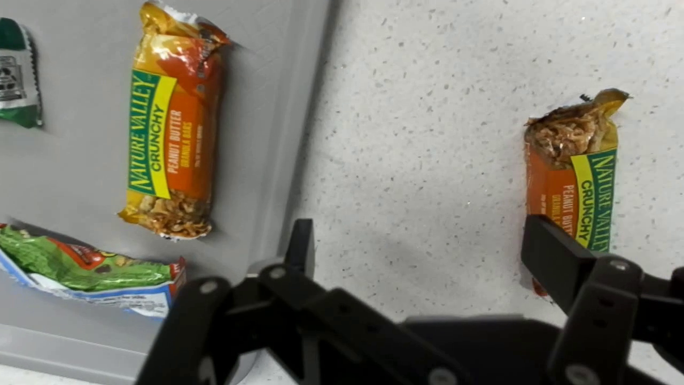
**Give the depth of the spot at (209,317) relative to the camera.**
9.3 centimeters

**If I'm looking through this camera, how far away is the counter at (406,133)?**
22.9 centimeters

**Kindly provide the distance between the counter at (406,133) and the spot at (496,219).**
8.0 centimeters

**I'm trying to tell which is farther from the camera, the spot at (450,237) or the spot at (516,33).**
the spot at (450,237)

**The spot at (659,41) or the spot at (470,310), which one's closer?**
the spot at (659,41)

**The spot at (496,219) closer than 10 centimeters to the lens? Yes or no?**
no

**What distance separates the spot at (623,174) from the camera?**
23.3 centimeters

